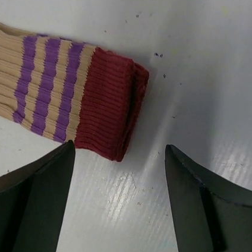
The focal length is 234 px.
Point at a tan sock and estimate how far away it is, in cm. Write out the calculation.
Position in the image: (29, 84)
Edges: (20, 123), (45, 36)
Span in pixels = √((45 - 20)² + (123 - 36)²) = 91 px
True span ≈ 7.5 cm
Distance from the camera = focal length · true span / span in pixels = 234 · 7.5 / 91 = 19.3 cm
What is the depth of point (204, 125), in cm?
16.6
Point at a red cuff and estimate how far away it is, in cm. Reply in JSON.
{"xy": [108, 104], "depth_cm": 16.8}
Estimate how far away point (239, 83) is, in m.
0.16
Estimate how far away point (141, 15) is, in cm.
17.1
